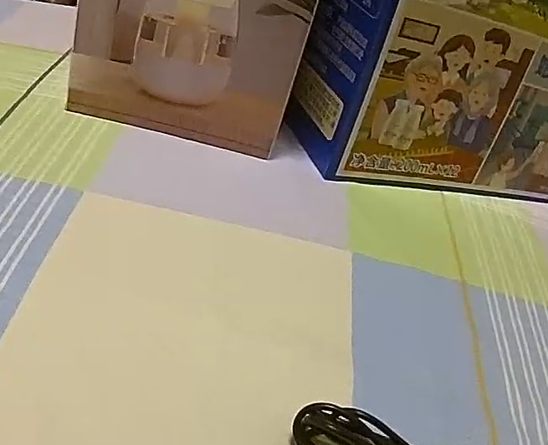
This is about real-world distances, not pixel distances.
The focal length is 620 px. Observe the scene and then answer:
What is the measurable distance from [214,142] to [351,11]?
0.380ft

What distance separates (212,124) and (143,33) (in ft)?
0.226

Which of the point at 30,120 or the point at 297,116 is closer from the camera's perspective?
the point at 30,120

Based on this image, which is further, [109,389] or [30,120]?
[30,120]

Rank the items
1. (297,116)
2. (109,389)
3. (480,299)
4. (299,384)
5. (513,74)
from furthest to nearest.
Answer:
(297,116)
(513,74)
(480,299)
(299,384)
(109,389)

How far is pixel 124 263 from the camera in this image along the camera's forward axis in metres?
0.280

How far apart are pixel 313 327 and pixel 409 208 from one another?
14.2 centimetres

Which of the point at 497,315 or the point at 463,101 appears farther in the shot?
the point at 463,101

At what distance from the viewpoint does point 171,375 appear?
235 millimetres

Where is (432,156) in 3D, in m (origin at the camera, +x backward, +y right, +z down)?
(-0.402, 0.104, -0.045)

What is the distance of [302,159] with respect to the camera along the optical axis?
0.402 m

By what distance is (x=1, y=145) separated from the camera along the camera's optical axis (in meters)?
0.328

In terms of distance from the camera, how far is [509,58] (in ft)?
1.213

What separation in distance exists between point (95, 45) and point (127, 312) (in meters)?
0.177

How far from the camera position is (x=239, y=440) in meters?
0.220

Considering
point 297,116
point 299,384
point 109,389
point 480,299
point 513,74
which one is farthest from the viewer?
point 297,116

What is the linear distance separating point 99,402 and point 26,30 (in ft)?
1.187

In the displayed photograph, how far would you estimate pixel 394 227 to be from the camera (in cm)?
36.8

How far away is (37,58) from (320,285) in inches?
10.85

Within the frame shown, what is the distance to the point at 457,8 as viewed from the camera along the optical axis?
0.336m

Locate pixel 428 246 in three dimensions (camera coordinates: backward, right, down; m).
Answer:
(-0.363, 0.092, 0.012)

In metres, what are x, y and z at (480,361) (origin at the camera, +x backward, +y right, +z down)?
(-0.295, 0.104, 0.066)

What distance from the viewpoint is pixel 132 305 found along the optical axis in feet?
0.850
